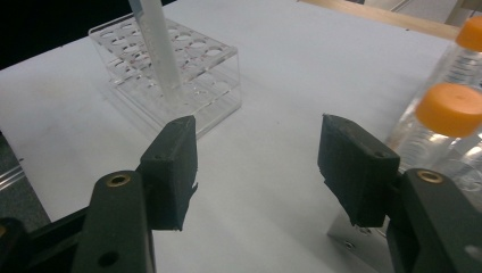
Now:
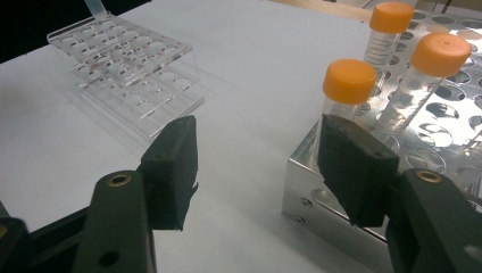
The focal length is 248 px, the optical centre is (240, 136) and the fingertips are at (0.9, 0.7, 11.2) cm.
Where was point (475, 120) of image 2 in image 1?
out of view
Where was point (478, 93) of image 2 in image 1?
out of view
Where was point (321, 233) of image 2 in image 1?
[371, 262]
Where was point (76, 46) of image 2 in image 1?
[117, 42]
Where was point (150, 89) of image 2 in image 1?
[189, 91]
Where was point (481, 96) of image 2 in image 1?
out of view
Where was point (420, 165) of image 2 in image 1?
out of view
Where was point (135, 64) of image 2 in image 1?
[177, 65]
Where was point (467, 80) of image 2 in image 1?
out of view
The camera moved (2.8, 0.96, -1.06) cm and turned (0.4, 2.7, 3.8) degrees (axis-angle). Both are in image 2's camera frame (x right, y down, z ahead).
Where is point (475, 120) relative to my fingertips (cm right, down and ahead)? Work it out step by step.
Match in image 1: out of view, so can't triangulate
Depth by eye ~ 15.2 cm
Right of the camera = (x - centre x) * depth / focal length = (475 - 240) * 15.2 / 248 = 14.4 cm
Down from the camera = (y - centre y) * depth / focal length = (120 - 136) * 15.2 / 248 = -1.0 cm
From the fingertips = (right, down, depth) - fingertips = (14.4, -1.0, 15.2) - (0.9, 0.7, 11.2) = (13.5, -1.7, 4.0) cm
Would the fingertips close on that exact spot? no
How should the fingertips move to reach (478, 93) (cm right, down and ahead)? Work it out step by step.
Match in image 1: out of view, so can't triangulate
Depth by eye ~ 16.7 cm
Right of the camera = (x - centre x) * depth / focal length = (478 - 240) * 16.7 / 248 = 16.0 cm
Down from the camera = (y - centre y) * depth / focal length = (93 - 136) * 16.7 / 248 = -2.9 cm
From the fingertips = (right, down, depth) - fingertips = (16.0, -2.9, 16.7) - (0.9, 0.7, 11.2) = (15.1, -3.6, 5.5) cm
Would the fingertips close on that exact spot? no
